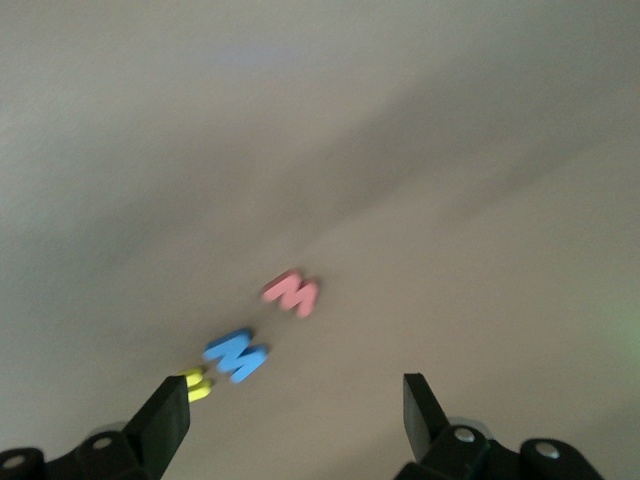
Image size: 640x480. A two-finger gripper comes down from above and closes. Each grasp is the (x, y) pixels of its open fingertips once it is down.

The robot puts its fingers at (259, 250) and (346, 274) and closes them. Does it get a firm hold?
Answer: No

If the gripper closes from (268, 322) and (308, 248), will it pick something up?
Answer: Yes

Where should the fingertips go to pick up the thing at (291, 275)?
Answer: [[279, 328], [305, 248]]

